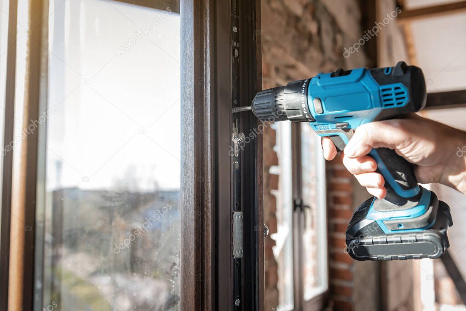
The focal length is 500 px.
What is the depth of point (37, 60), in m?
0.575
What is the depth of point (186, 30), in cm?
50.0
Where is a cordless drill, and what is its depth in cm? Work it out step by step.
Pixel: (340, 121)
Edges: (325, 74), (427, 257)
Size in pixels = √((427 − 325)² + (257 − 74)²) = 210 px
Actual size ≈ 21.9 cm
Distance = focal length × actual size / size in pixels = 500 × 21.9 / 210 = 52.1 cm
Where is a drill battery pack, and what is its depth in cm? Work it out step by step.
Pixel: (399, 231)
Edges: (346, 237), (452, 223)
Size in pixels = √((452 − 346)² + (237 − 223)²) = 107 px
Actual size ≈ 11.7 cm
Distance = focal length × actual size / size in pixels = 500 × 11.7 / 107 = 54.7 cm
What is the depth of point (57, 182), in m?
0.578
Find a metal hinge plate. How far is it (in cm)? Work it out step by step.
Pixel: (237, 234)
Edges: (237, 211), (237, 257)
Size in pixels = 257 − 211 = 46 px
Actual size ≈ 4.7 cm
Distance = focal length × actual size / size in pixels = 500 × 4.7 / 46 = 51.1 cm
